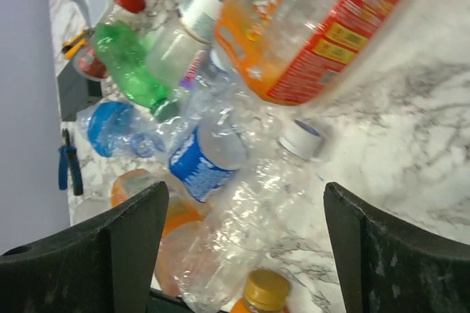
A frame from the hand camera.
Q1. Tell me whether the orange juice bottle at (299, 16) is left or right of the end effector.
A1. right

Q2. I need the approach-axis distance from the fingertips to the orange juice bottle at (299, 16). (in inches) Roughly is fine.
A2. 4 in

